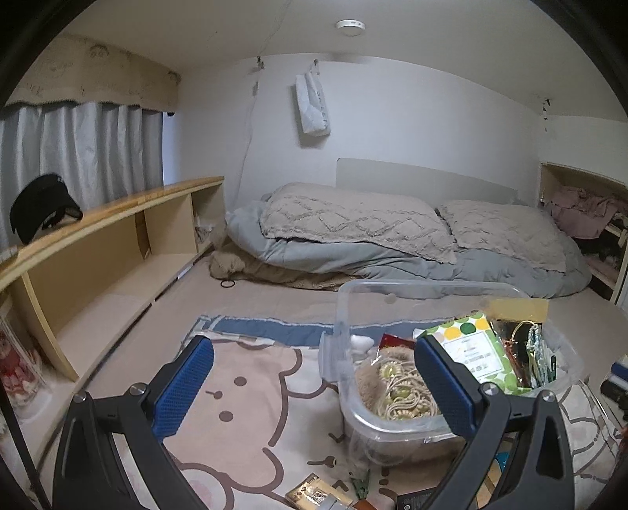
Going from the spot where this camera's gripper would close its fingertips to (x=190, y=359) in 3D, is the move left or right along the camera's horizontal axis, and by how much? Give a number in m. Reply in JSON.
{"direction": "left", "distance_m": 0.050}

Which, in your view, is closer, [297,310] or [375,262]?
[297,310]

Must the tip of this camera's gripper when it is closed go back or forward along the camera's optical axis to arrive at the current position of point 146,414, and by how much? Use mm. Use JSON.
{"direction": "back", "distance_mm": 76}

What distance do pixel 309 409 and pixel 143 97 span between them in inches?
49.49

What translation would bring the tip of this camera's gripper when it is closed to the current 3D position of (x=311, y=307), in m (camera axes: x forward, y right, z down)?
(0.552, -0.002, 0.074)

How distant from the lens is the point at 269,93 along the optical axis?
0.915 metres

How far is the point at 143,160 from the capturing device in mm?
808

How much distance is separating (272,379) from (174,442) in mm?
223

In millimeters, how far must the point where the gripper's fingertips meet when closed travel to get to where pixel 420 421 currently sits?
134

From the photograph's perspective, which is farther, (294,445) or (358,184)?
(358,184)

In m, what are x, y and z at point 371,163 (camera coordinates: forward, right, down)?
(1.051, 0.286, -0.505)

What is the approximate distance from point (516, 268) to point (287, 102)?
124.3 centimetres

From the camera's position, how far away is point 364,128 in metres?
0.984

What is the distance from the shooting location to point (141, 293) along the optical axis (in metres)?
0.609

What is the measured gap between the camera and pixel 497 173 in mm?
1013

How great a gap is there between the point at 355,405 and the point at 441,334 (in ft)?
0.631

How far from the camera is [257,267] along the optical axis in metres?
0.765

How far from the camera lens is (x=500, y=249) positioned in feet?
2.444

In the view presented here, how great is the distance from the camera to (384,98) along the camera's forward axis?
2.989 ft

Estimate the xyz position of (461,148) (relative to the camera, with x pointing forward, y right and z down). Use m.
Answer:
(0.983, 0.793, -0.640)

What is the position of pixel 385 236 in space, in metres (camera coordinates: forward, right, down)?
(0.751, 0.238, -0.106)

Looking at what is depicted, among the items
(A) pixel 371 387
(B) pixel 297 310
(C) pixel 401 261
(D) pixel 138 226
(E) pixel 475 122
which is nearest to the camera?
(A) pixel 371 387

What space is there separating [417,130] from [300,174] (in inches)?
24.97

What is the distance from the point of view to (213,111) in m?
0.943

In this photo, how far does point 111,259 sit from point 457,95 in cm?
174.4

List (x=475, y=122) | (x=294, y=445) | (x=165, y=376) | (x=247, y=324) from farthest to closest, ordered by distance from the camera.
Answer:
(x=475, y=122) → (x=247, y=324) → (x=294, y=445) → (x=165, y=376)
